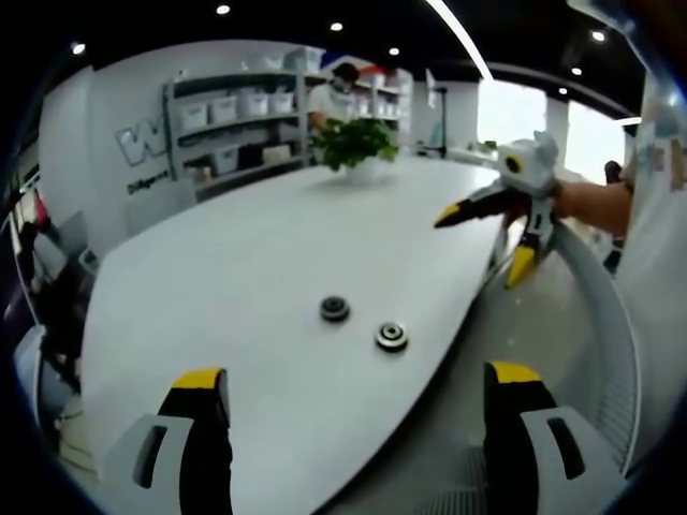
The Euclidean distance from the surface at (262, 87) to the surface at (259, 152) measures 0.93m.
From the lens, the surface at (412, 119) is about 4.21m away.
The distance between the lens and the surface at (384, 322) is 0.32m.
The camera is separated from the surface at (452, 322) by 0.30m.
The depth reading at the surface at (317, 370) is 0.25m.
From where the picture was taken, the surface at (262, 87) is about 1.98m away.
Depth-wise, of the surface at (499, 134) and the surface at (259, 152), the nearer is the surface at (259, 152).
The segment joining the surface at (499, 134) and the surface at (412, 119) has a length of 1.95m.
